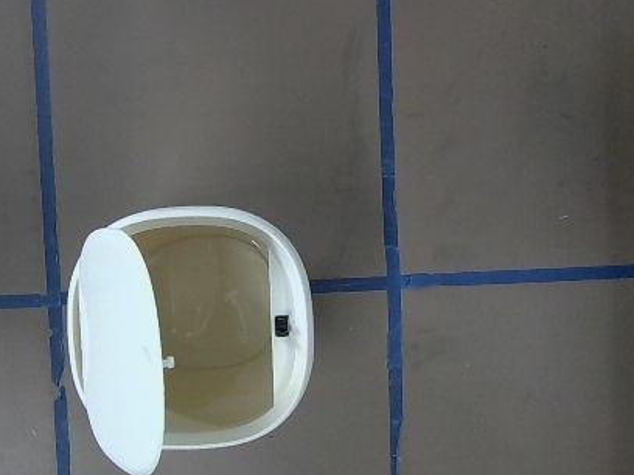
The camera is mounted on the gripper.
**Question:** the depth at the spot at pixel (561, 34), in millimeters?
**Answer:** 520 millimeters

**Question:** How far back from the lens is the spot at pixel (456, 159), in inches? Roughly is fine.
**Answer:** 20 inches

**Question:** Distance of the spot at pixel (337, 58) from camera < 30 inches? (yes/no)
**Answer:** yes

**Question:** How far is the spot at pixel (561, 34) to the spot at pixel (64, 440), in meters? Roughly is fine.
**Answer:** 0.46 meters

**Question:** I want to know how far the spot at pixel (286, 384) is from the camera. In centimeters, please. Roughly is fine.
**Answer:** 38 centimeters

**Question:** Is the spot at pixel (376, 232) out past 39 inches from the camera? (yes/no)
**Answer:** no

